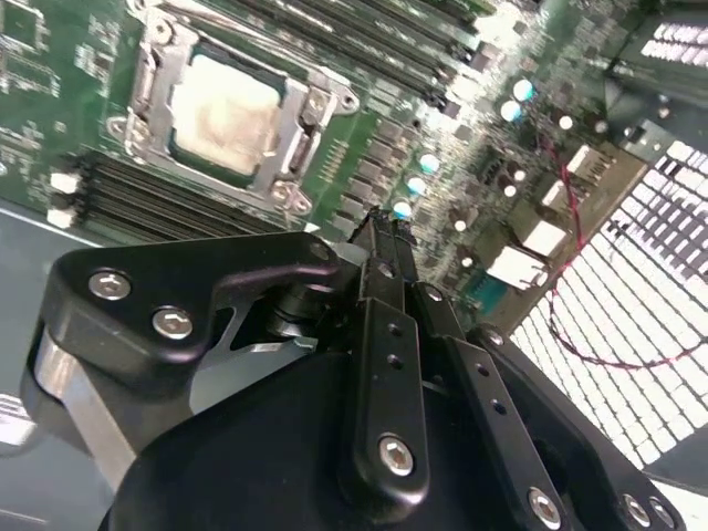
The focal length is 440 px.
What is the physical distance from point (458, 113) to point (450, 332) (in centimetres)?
10.8

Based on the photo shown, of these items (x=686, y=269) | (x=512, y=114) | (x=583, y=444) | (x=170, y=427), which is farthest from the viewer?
(x=512, y=114)

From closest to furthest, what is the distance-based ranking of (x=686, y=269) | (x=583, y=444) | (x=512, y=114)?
(x=583, y=444) < (x=686, y=269) < (x=512, y=114)

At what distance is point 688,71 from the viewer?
0.147 meters

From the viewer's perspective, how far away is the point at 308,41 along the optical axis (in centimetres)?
18.3

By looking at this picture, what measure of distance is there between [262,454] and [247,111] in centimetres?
16.4

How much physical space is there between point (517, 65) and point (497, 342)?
0.429 feet

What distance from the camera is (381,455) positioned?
0.202ft

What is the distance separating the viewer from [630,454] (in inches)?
5.34

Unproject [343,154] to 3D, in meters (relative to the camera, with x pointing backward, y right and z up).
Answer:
(-0.208, -0.004, 0.052)

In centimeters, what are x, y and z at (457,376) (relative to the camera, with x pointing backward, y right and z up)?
(-8.9, 2.1, -2.3)

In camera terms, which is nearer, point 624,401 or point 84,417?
point 84,417

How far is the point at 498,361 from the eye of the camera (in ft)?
0.353

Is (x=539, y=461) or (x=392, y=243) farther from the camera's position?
(x=392, y=243)

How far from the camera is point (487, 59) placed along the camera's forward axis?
0.170 metres

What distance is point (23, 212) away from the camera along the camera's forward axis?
224 mm

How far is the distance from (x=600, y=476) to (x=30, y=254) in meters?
0.242

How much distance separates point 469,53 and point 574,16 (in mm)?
47

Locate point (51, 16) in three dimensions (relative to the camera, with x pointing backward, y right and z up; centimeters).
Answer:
(-18.1, -12.5, 10.3)

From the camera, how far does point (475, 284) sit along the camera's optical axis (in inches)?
9.55

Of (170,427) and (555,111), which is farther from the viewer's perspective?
(555,111)

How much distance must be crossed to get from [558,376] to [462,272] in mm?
80

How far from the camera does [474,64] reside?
0.561 ft
